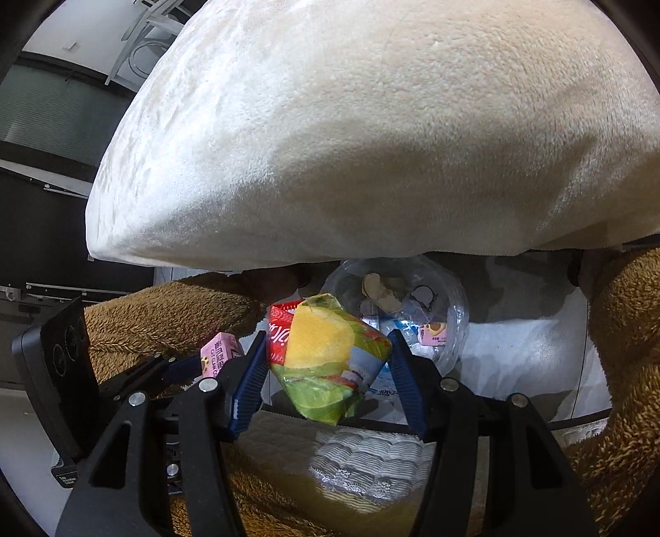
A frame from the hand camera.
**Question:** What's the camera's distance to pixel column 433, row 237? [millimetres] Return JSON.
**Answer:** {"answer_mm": 158}

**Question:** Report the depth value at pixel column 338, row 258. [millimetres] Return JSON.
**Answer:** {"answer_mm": 240}

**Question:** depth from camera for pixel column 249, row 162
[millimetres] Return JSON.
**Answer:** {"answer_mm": 113}

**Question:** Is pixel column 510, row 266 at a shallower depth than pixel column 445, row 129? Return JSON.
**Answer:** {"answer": false}

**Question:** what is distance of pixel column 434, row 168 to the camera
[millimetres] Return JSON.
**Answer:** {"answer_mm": 90}

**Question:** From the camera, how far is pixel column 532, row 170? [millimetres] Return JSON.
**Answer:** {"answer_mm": 72}

